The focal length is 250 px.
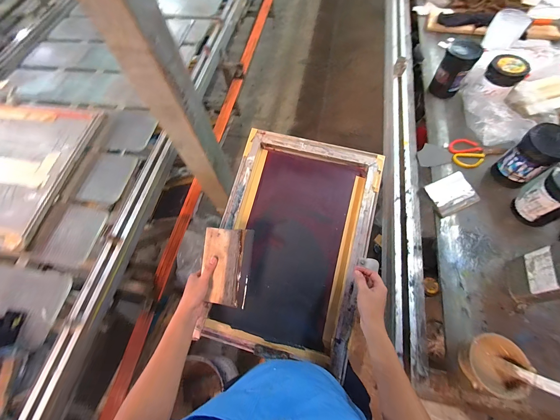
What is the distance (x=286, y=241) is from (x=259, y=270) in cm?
10.6

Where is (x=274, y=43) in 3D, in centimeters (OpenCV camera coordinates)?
(-4.8, -151.6, 230.7)

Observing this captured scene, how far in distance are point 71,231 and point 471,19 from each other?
1.720m

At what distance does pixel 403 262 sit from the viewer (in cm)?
67.7

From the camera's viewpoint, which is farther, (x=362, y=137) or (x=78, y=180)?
(x=362, y=137)

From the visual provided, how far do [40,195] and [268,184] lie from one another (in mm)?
789

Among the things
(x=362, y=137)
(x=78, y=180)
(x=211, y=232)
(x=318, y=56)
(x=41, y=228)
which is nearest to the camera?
(x=211, y=232)

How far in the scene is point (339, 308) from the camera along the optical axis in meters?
0.626

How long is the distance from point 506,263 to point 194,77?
1236 millimetres

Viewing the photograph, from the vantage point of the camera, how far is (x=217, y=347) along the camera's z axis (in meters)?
1.317

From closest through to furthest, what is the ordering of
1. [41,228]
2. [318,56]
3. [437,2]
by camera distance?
[41,228] < [437,2] < [318,56]

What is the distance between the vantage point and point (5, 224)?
0.817m

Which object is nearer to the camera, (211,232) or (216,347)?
(211,232)

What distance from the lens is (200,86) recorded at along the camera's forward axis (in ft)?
3.533

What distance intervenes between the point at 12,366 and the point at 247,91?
2041 millimetres

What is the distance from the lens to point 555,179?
61.2cm

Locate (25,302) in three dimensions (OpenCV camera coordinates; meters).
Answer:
(-0.704, 0.256, 0.700)

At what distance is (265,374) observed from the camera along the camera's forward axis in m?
0.424

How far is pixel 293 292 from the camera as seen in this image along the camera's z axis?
0.663 metres

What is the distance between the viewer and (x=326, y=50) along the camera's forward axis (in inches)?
87.92

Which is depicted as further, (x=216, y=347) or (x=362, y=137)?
(x=362, y=137)

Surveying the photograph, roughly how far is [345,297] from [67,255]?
812 millimetres

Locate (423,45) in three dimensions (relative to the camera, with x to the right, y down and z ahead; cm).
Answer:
(62.7, -71.7, 110.2)
